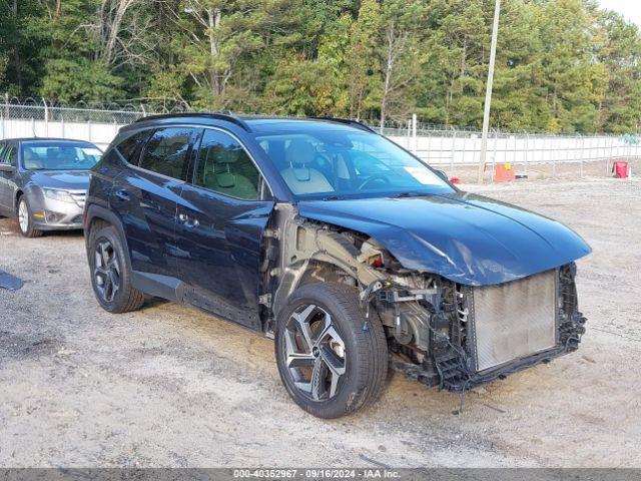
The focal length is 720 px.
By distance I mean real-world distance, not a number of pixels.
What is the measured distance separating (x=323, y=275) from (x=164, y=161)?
202cm

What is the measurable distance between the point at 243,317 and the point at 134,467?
1.46m

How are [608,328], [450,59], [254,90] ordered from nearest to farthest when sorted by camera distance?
1. [608,328]
2. [254,90]
3. [450,59]

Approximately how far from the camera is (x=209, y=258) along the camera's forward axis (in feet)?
16.8

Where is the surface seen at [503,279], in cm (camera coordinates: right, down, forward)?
(101, 21, 399)

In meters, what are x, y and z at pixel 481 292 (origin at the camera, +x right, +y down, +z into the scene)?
(0.92, 0.29, 4.10)

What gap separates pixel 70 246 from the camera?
33.4 feet

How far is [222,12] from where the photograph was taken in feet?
153

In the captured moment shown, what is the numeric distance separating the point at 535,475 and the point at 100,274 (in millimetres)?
4387

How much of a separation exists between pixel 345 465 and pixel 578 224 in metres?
11.4

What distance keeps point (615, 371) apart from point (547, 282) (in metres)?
1.28

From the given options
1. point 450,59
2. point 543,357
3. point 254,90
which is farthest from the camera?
point 450,59

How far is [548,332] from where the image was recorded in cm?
457

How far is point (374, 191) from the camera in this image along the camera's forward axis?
5086 millimetres

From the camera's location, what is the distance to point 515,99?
6881 centimetres

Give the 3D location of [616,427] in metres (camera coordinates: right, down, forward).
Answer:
(1.78, 1.13, 4.33)

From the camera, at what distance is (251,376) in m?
5.04

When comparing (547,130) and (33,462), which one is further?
(547,130)

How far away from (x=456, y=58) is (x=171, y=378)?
202 feet

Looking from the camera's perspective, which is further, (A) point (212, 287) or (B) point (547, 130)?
(B) point (547, 130)

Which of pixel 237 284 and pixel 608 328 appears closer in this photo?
pixel 237 284

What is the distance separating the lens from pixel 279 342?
4.52m

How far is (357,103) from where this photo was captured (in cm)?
5400
